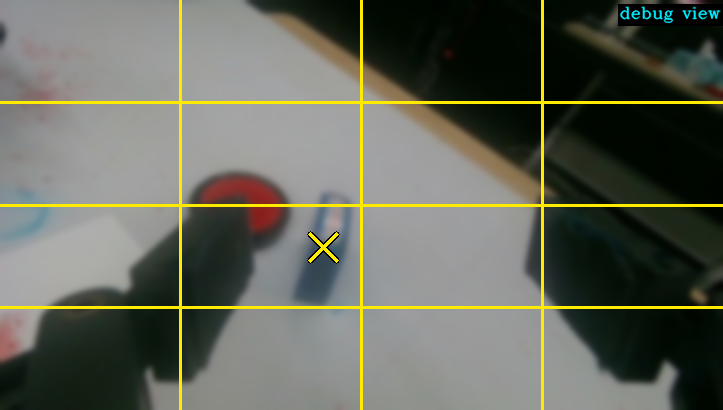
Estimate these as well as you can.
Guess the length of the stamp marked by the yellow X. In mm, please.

69 mm

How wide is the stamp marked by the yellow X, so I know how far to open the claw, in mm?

19 mm

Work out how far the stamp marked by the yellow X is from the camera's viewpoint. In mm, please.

205 mm

